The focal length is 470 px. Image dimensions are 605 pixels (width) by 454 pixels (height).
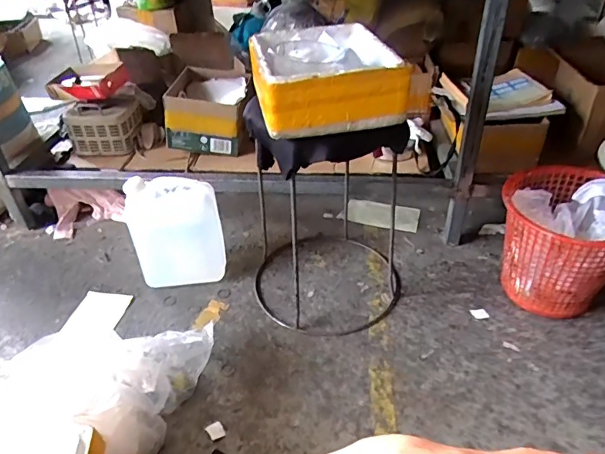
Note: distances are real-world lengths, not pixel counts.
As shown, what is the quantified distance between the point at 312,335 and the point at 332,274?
0.198m

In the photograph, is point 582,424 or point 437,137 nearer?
point 582,424

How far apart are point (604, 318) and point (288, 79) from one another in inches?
33.91

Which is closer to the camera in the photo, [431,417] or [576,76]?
[431,417]

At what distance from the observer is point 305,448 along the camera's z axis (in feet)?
2.686

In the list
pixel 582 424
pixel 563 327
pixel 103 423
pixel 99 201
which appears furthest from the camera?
pixel 99 201

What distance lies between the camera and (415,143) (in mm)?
1290

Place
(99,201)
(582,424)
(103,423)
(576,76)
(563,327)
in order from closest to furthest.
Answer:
1. (103,423)
2. (582,424)
3. (563,327)
4. (576,76)
5. (99,201)

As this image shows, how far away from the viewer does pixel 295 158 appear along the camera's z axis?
0.754 meters

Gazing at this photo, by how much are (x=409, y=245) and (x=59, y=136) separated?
1.064 m

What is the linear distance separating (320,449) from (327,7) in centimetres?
105.4

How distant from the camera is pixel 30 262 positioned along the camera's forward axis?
1.194 metres

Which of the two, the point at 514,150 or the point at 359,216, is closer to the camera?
the point at 514,150

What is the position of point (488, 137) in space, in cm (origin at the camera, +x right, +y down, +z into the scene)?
(45.4, -22.0, 114.3)

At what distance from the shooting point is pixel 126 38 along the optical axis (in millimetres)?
1511

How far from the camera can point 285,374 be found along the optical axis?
0.938m

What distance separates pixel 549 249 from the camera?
0.897 m

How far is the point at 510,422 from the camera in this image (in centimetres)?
83.9

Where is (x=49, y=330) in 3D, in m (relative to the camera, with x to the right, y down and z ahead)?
(-0.561, 0.228, 1.035)

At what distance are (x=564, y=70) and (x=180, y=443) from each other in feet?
3.985

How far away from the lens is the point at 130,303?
42.54 inches

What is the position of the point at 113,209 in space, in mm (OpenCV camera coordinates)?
(-537, -49, 1324)

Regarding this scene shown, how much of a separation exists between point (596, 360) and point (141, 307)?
0.982m
